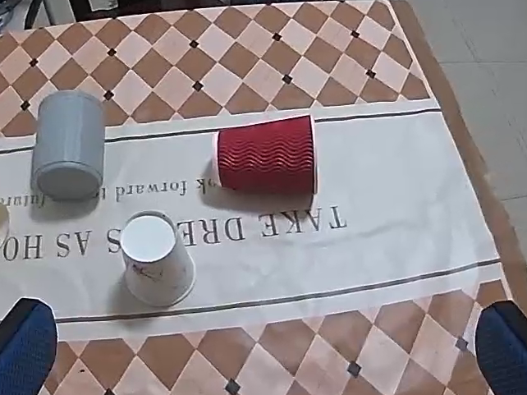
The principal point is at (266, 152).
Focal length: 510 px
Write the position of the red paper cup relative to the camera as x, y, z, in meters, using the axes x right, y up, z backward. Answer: (-0.004, 0.000, -0.526)
